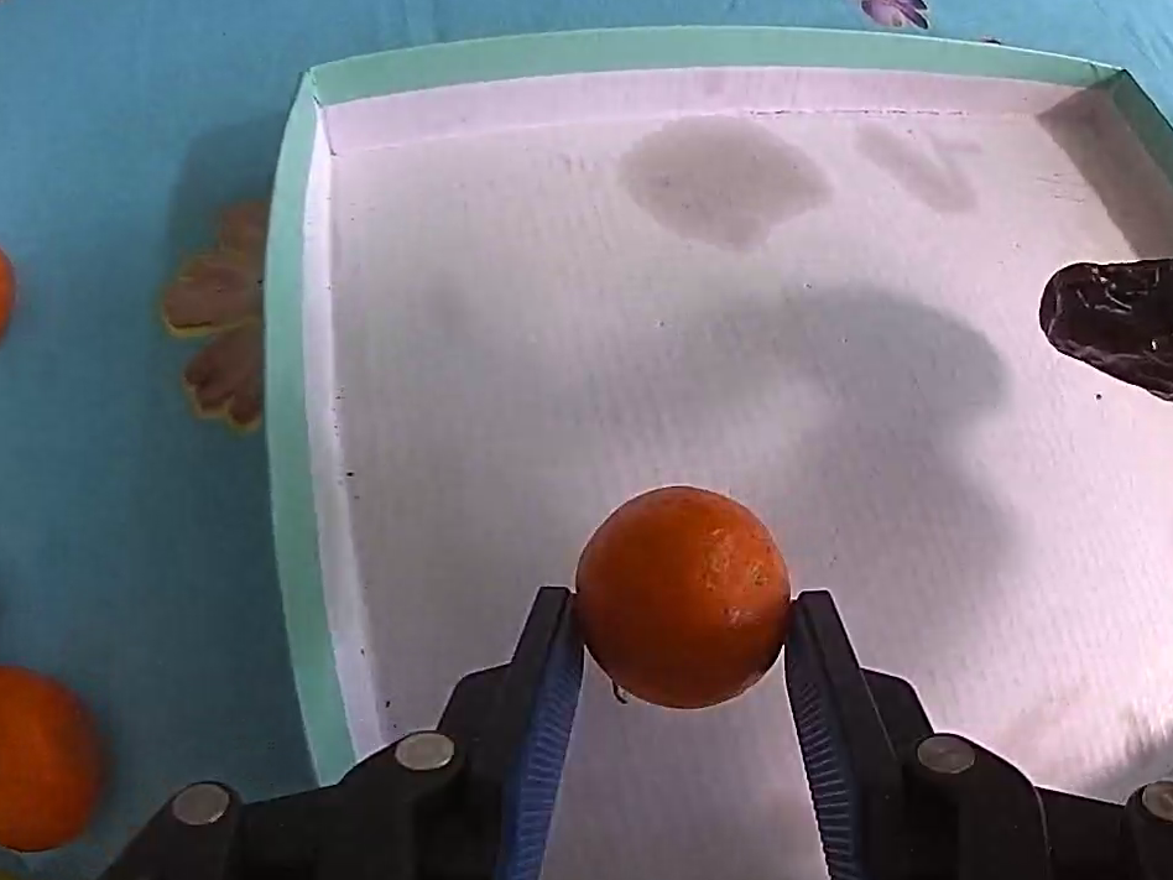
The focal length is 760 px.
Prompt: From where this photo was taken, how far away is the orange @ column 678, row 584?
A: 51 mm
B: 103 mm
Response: B

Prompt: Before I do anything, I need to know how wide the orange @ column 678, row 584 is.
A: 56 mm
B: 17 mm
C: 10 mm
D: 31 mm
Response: D

